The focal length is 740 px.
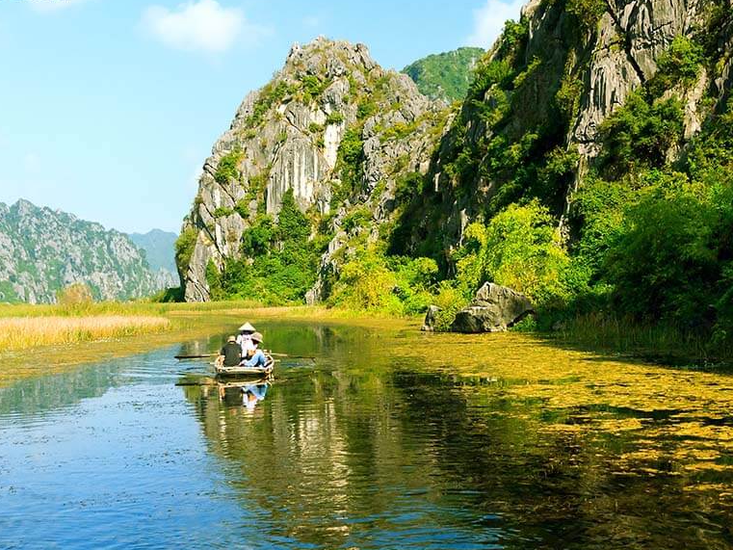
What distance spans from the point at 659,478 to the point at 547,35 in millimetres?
62598

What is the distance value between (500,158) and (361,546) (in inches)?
2456

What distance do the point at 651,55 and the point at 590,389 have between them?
3855cm

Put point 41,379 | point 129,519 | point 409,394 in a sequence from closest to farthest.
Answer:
point 129,519 → point 409,394 → point 41,379

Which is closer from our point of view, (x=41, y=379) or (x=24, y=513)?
(x=24, y=513)

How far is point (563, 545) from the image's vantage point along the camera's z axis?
8.09 meters

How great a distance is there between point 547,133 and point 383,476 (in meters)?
54.2

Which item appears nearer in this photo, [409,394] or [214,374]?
[409,394]

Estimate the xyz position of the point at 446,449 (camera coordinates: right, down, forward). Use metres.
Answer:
(1.45, 3.16, 13.32)

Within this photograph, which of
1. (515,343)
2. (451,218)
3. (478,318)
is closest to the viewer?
(515,343)

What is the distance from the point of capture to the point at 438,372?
2493cm

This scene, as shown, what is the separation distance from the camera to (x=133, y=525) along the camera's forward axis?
958 centimetres

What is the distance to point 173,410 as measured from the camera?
750 inches

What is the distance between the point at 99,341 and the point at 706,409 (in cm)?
3595

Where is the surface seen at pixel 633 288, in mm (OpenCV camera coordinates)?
(11800, 600, 31921)

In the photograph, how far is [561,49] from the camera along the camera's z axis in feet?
208

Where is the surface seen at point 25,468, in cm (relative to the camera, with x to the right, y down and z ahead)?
(-583, 332, 1318)

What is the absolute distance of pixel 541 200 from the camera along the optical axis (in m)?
57.5

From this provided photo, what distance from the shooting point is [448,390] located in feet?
67.7

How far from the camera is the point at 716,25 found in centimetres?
4770

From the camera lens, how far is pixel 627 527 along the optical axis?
28.0 ft

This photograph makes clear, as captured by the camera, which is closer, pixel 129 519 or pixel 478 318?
pixel 129 519

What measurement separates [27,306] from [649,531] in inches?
2412
